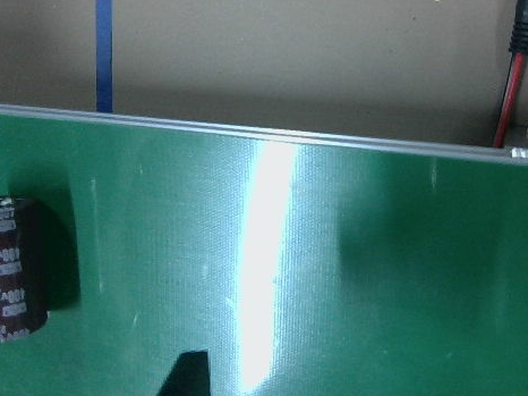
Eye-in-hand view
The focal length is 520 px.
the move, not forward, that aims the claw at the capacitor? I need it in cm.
13.1 cm left, 1.2 cm up

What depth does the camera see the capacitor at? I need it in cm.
19.1 cm

